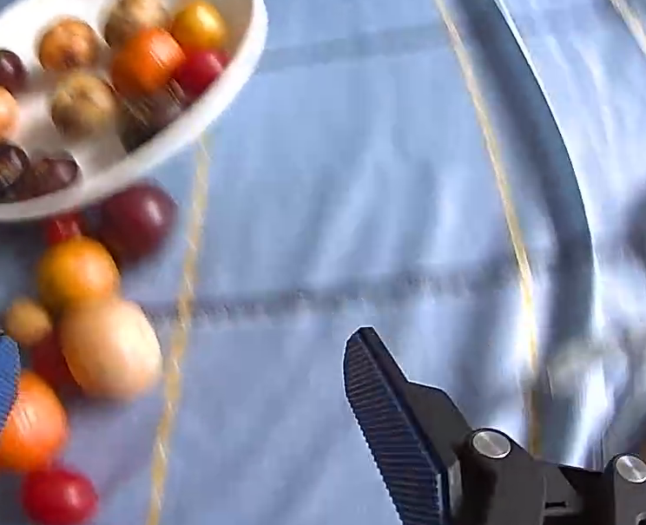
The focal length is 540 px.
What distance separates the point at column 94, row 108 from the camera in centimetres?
27.2 cm
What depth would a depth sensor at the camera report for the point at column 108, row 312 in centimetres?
20.6 cm
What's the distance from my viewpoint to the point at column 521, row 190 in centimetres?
25.1 cm
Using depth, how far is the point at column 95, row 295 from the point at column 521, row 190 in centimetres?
20.8 cm
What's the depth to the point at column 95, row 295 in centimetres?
22.6 cm
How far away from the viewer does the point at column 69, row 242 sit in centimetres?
24.3 cm
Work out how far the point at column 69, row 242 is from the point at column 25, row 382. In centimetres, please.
7.8 cm
